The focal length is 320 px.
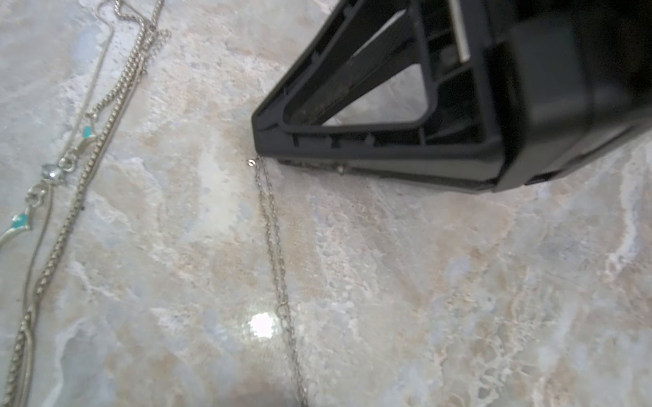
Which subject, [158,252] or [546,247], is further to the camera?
[546,247]

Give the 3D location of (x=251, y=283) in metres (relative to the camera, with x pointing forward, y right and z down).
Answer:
(0.108, -0.026, 0.027)

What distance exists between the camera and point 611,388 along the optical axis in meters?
0.116

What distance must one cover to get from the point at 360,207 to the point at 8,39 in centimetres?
16.0

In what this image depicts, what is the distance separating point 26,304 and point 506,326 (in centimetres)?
16.3

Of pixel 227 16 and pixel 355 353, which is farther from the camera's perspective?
pixel 227 16

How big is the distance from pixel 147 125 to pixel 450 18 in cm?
11.2

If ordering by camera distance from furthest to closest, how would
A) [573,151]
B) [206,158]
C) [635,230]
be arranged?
[635,230]
[206,158]
[573,151]

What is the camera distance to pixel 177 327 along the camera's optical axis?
97 mm

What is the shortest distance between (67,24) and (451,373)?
0.677 ft

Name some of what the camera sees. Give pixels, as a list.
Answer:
- thin silver necklace (277, 257)
- beaded chain (99, 148)

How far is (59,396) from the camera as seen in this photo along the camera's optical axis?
83 millimetres

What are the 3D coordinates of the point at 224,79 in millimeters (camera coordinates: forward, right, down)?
(146, -46, -51)

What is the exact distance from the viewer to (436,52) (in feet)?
0.289

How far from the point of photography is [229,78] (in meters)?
0.147

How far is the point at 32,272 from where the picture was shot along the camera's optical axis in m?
0.097

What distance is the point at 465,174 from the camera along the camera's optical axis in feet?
0.287

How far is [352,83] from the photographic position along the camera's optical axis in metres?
0.115
